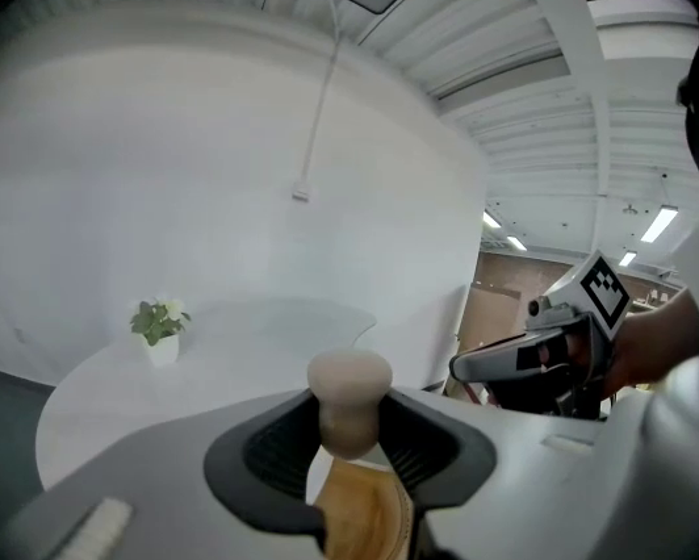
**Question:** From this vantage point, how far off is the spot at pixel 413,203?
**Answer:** approx. 141.4 centimetres

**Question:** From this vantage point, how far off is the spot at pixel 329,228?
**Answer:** approx. 111.8 centimetres

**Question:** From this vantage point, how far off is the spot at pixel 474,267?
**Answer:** approx. 207.3 centimetres

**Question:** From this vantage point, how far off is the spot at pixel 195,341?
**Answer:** approx. 43.1 centimetres

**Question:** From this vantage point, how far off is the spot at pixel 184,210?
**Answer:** approx. 73.8 centimetres

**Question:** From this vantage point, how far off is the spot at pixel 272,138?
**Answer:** approx. 87.6 centimetres

